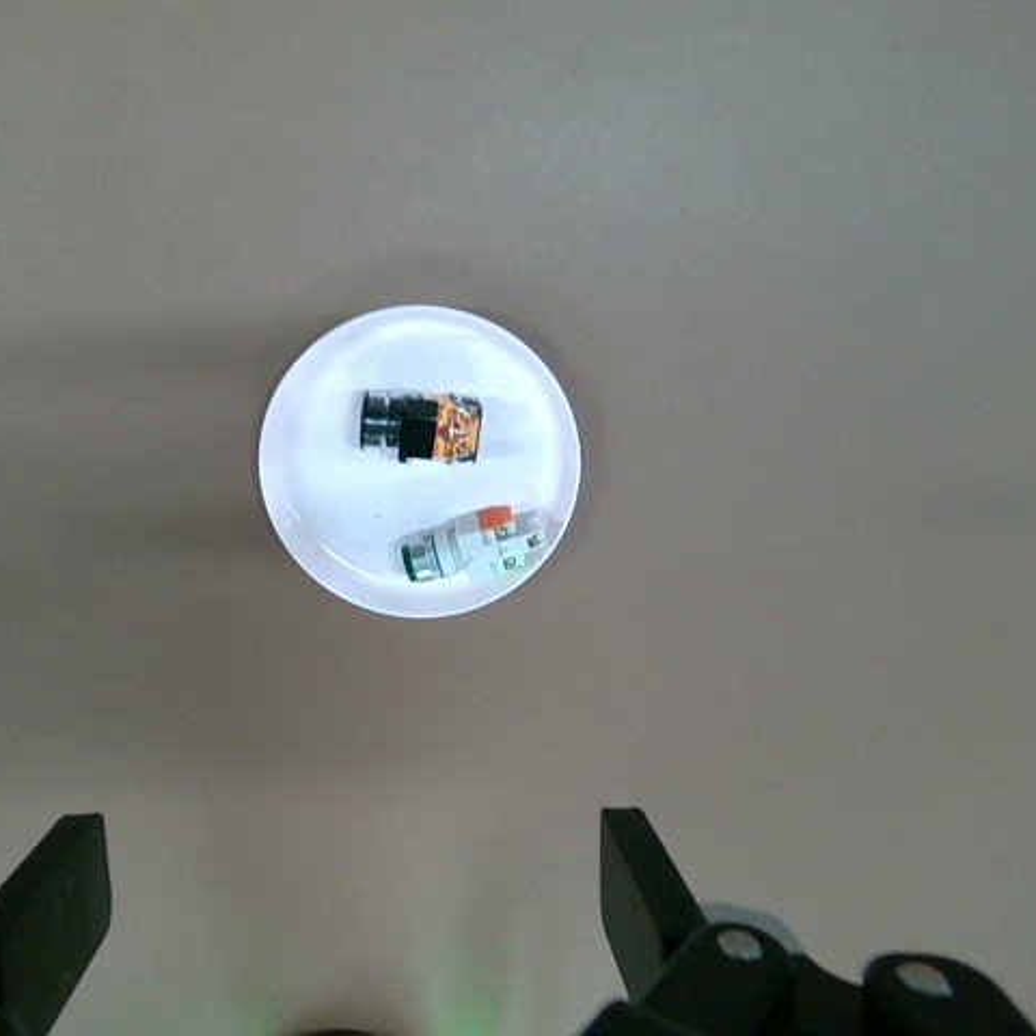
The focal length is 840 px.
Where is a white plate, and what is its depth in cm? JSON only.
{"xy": [344, 506], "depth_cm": 50.4}
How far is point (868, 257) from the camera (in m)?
0.452
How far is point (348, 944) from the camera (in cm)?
61.3
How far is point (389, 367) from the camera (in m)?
0.477
